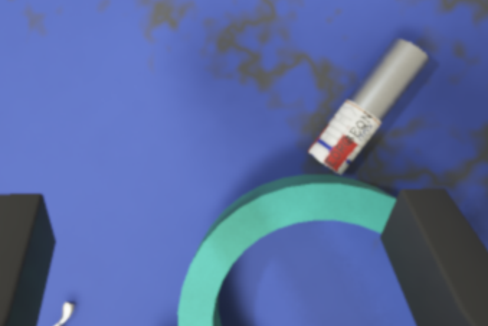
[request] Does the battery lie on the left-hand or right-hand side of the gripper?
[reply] right
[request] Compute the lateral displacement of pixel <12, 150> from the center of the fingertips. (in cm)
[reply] left by 7.8 cm
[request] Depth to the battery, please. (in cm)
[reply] 16.1 cm
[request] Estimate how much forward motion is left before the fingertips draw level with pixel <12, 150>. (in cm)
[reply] 7.9 cm
